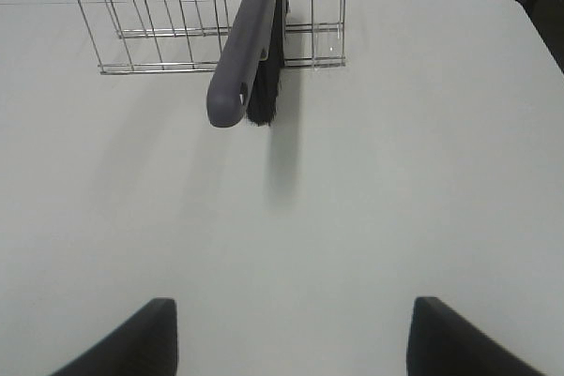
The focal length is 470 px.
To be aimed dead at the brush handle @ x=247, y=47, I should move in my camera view up.
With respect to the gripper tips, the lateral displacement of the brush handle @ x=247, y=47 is 3 cm left.
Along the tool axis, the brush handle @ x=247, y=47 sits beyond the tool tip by 29 cm.
